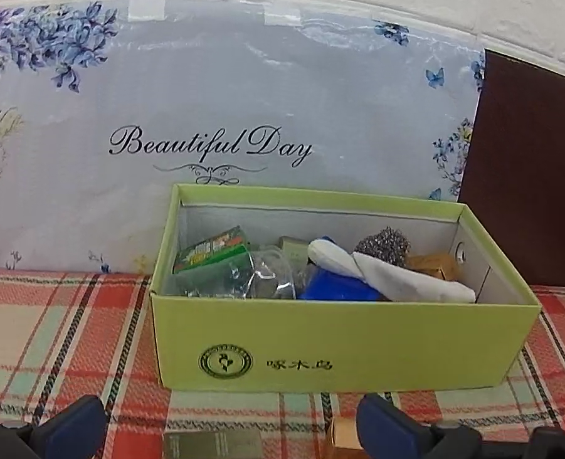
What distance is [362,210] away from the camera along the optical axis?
0.430 meters

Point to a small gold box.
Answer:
(347, 446)

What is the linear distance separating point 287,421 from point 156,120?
0.854 ft

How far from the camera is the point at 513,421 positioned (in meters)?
0.326

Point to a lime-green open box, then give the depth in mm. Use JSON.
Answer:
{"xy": [338, 346], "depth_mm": 304}

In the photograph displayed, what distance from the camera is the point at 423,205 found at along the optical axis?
434 millimetres

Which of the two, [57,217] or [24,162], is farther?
[57,217]

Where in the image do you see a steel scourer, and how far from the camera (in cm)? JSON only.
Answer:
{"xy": [385, 244], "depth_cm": 36.9}

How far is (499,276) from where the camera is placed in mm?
364

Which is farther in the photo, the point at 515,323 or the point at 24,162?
the point at 24,162

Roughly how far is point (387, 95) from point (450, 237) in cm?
15.9

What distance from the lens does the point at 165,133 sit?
1.254 feet

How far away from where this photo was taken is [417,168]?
423mm

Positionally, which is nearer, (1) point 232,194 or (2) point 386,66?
(2) point 386,66

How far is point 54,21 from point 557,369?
0.542m

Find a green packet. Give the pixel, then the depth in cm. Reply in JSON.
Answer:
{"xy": [216, 249], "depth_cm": 37.4}

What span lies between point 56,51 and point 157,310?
0.234 meters

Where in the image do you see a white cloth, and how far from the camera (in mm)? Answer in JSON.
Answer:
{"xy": [401, 277], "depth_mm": 331}

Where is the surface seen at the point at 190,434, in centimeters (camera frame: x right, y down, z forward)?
(-5.5, 12.5, 26.1)

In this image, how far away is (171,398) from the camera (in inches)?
12.14

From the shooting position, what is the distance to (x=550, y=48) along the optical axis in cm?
40.0

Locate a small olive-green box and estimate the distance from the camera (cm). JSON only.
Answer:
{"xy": [214, 453], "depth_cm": 25.3}

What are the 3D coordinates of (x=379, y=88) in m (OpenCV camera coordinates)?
(0.085, -0.123, 0.385)
